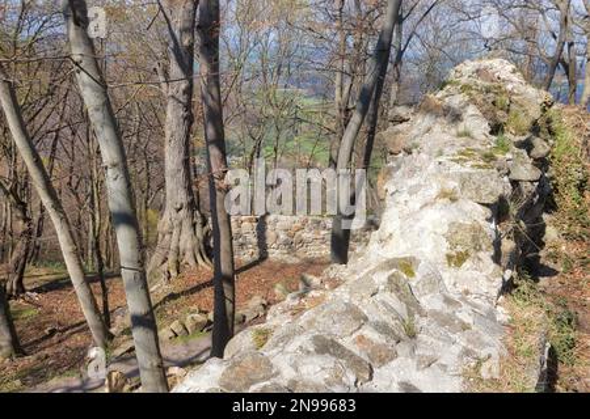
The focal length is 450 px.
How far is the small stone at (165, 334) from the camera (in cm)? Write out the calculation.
Edges: (158, 334), (175, 334)
Real size ≈ 30.7 cm
Apparent size = 175 − 158 = 17 px
Depth = focal length × real size / apparent size = 450 × 30.7 / 17 = 812.6 cm
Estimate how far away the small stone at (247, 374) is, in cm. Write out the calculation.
Edges: (218, 384), (269, 359)
Real size ≈ 36.8 cm
Apparent size = √((269 − 218)² + (384 − 359)²) = 57 px
Depth = focal length × real size / apparent size = 450 × 36.8 / 57 = 290.5 cm
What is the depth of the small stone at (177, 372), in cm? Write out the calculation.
Edges: (166, 371), (186, 372)
Real size ≈ 22.4 cm
Apparent size = √((186 − 166)² + (372 − 371)²) = 20 px
Depth = focal length × real size / apparent size = 450 × 22.4 / 20 = 504.0 cm
